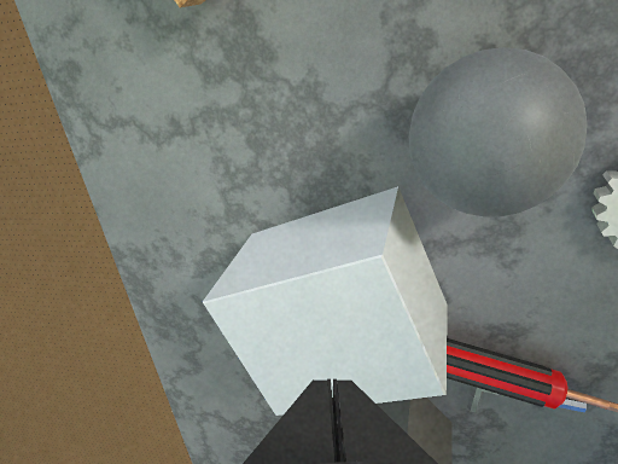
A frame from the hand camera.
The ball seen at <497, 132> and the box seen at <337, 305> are 9.7 cm apart.
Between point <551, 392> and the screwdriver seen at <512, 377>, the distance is 2.2 cm.
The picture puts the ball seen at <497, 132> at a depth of 16.0 cm.
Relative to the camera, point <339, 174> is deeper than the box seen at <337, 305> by 4.6 cm.
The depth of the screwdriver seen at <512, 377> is 26.5 cm.
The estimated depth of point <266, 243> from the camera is 26.1 cm.
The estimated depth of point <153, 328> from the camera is 35.5 cm.
